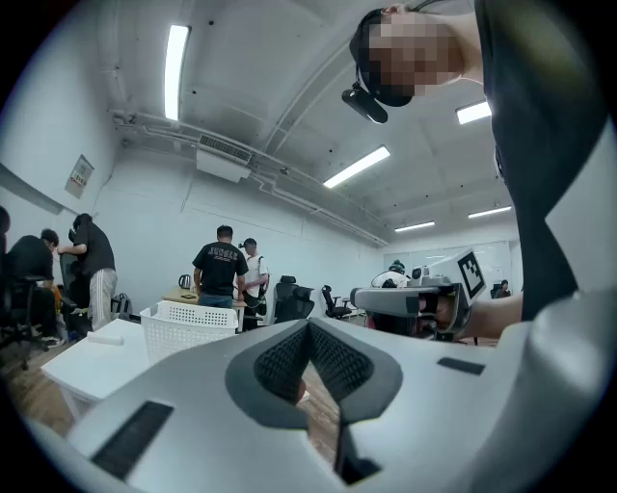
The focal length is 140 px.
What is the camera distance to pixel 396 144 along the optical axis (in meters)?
2.369

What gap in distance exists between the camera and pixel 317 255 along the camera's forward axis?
4.029 m

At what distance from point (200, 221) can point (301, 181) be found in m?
2.336

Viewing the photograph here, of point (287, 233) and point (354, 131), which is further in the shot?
point (287, 233)

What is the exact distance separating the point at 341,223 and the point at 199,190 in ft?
12.311

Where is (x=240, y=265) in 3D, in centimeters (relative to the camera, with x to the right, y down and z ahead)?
(-78.4, 20.3, 157.0)

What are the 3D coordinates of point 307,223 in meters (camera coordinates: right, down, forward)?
(-0.051, -0.656, 3.947)

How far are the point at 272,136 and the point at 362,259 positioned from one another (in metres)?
4.801

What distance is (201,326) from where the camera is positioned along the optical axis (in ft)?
1.371

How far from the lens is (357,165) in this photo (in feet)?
6.699

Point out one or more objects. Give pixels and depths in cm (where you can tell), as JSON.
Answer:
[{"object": "wooden desk", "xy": [183, 295], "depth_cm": 149.6}, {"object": "white table", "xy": [87, 362]}, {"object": "white lattice basket", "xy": [188, 325], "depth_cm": 39.6}]

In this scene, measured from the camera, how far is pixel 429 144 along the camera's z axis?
7.009ft

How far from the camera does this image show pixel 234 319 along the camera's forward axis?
658mm

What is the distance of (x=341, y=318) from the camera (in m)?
3.816

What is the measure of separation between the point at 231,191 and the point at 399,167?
3979mm

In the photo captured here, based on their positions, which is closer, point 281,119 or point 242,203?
point 281,119

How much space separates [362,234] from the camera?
16.378 feet

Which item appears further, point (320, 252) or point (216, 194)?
point (320, 252)
